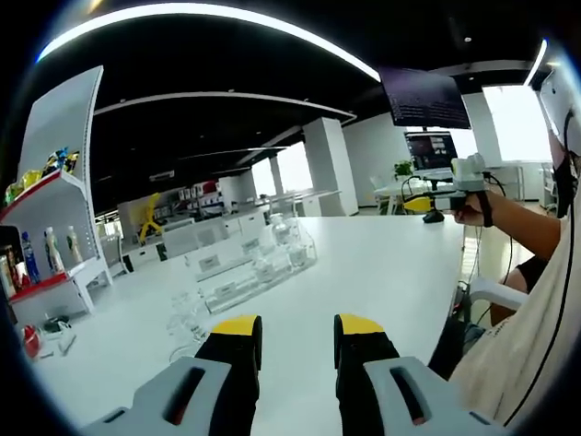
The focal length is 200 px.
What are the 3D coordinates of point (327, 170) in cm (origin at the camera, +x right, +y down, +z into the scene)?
(89.6, -115.1, 460.3)

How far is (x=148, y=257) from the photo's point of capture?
1882mm

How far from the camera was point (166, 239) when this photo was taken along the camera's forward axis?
40.13 inches

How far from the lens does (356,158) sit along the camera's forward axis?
5255 millimetres

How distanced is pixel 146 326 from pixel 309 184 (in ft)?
17.167

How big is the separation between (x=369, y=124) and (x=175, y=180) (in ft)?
19.024

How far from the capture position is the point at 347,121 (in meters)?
4.996

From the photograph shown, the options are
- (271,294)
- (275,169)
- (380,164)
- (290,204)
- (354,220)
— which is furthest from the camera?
(275,169)

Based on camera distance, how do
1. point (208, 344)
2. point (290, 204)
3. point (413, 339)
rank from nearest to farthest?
point (208, 344), point (413, 339), point (290, 204)

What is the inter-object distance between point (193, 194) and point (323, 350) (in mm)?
5569

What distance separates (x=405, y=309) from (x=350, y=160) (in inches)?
225.32

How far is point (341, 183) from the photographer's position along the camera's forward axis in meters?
4.549

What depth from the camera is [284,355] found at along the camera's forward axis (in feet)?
0.751

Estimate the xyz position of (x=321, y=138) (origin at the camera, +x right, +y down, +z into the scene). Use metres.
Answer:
(0.761, -1.958, 4.478)

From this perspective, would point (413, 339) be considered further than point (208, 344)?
Yes

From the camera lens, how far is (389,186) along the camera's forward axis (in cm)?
246.8

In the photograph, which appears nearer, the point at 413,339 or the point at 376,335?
the point at 376,335

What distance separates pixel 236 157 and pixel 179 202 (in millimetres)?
2221

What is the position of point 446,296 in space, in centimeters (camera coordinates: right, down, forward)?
(26.8, 13.5, 23.5)

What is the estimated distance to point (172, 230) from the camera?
106.3 cm

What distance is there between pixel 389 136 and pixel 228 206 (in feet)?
15.964

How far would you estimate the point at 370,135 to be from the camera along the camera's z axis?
4.749 m

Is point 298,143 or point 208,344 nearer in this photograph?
point 208,344
